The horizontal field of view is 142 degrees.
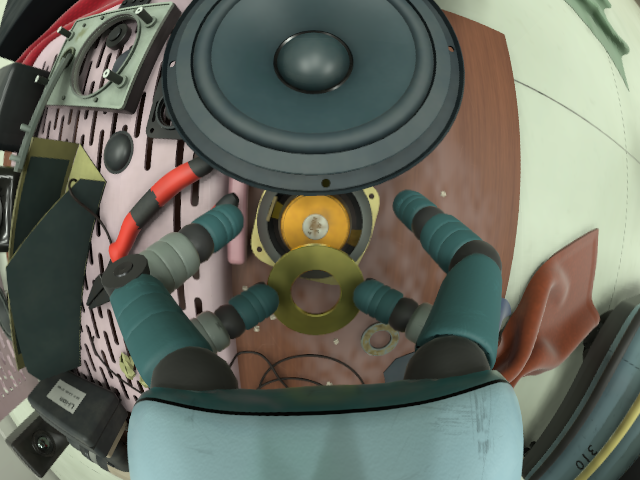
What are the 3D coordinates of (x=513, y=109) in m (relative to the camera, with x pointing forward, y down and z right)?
(0.164, -0.117, 0.174)

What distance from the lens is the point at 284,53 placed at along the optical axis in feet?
0.37

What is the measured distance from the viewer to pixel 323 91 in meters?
0.12

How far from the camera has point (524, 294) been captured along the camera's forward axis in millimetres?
206

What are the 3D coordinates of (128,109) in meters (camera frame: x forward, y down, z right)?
(0.130, -0.092, -0.135)

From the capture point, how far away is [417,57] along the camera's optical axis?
9.7 centimetres

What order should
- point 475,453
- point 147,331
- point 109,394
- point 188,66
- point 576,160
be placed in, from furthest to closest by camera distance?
point 576,160 → point 109,394 → point 188,66 → point 147,331 → point 475,453

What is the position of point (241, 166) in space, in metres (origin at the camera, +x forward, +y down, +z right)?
(0.105, -0.032, -0.034)

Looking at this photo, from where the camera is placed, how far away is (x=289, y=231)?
147 mm

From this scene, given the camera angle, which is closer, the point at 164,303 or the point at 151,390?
the point at 151,390

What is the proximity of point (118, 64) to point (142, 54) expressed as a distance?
0.03 metres

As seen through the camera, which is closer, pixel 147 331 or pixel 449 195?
pixel 147 331

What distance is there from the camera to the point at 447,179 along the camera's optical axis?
0.566ft

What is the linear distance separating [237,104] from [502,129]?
0.21 metres

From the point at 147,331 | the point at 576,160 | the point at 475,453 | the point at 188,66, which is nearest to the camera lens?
the point at 475,453

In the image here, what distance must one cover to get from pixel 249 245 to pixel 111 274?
117 millimetres

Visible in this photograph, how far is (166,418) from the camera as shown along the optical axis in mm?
27

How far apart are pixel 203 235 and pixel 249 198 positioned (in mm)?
88

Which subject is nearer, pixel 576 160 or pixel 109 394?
pixel 109 394

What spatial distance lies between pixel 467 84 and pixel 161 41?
24.3 cm

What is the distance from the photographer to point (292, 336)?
7.42 inches

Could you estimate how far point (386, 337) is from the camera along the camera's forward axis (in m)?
0.19

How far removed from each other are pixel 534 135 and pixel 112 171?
38.1cm
